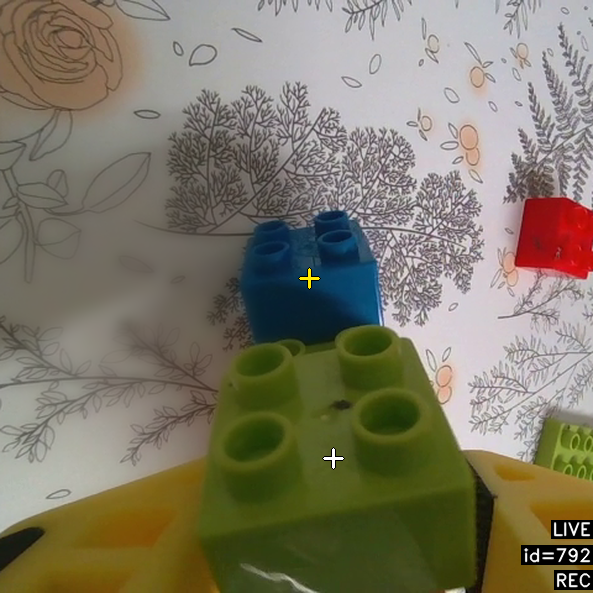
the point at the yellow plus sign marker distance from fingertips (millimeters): 43
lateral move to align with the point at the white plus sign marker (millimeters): left by 3
